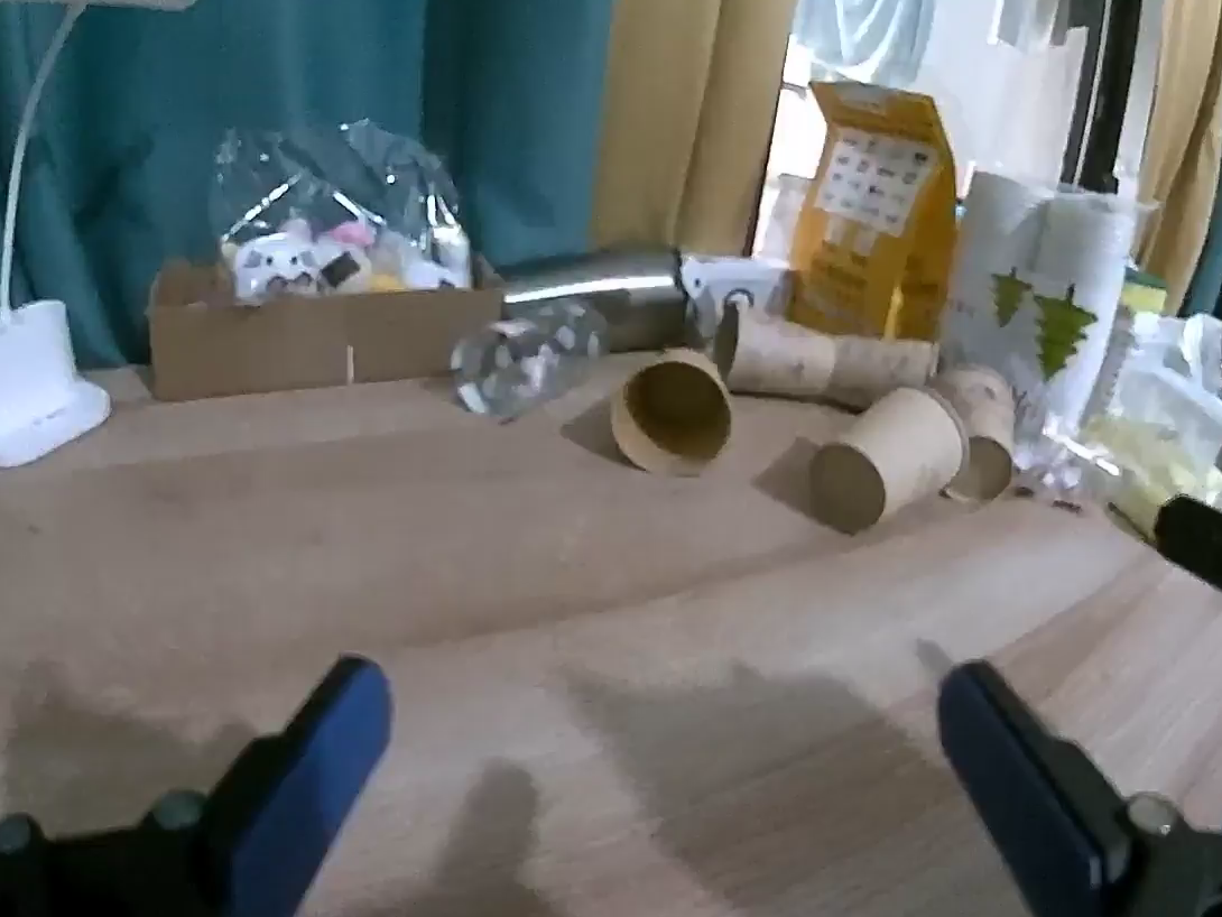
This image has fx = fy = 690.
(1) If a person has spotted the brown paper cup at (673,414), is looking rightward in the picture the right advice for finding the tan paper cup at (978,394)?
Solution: yes
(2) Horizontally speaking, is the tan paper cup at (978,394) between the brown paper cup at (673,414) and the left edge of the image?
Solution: no
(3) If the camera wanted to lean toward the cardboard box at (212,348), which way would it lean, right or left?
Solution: left
